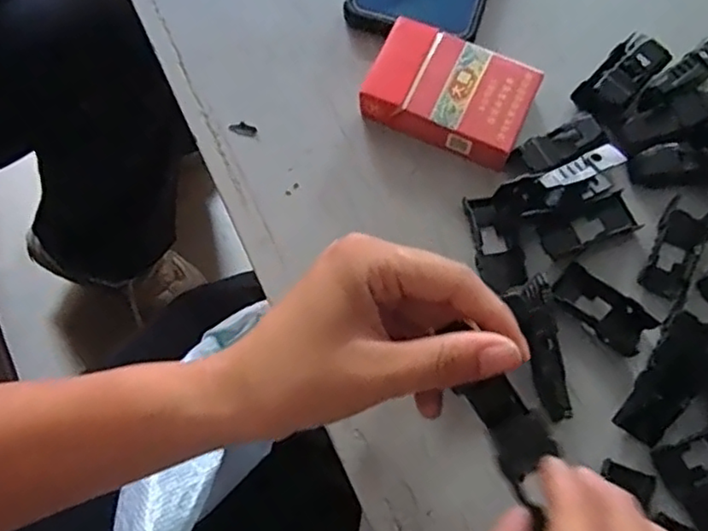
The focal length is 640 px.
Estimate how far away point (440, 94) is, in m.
0.346
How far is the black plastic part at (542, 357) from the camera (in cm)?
32.0
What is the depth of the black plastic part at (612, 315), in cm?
33.1
